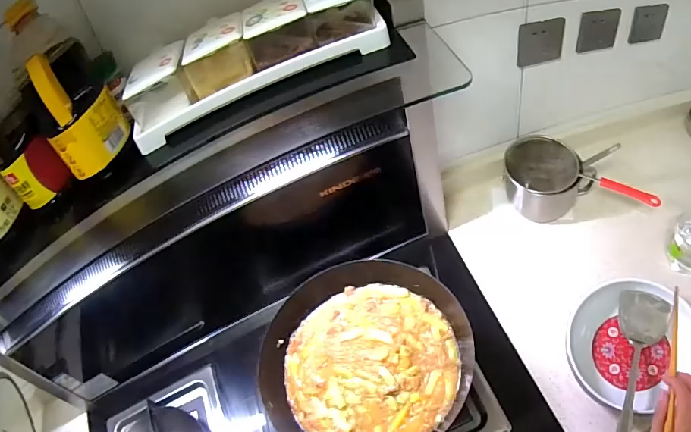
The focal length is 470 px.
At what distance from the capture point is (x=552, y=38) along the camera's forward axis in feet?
2.358

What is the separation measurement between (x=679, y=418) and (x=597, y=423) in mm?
201

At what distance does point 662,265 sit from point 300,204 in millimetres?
686

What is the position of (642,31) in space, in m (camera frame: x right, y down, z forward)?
(0.525, -0.388, 0.722)

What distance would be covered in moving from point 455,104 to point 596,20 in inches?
11.98

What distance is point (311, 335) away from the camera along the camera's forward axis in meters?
0.731

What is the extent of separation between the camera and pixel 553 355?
0.674 m

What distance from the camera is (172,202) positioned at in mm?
531

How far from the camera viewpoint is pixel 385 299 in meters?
0.733

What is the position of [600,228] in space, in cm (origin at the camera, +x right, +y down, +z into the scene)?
(48.4, 1.6, 80.2)

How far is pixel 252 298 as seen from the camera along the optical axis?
885 mm

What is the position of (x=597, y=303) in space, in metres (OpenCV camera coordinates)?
(0.405, 0.138, 0.666)

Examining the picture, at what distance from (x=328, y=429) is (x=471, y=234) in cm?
45.1

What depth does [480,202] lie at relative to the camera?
2.934 ft

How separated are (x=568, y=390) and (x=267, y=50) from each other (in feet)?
2.113

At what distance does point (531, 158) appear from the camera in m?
0.782

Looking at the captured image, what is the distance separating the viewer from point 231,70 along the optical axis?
0.495 m

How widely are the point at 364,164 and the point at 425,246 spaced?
7.87 inches
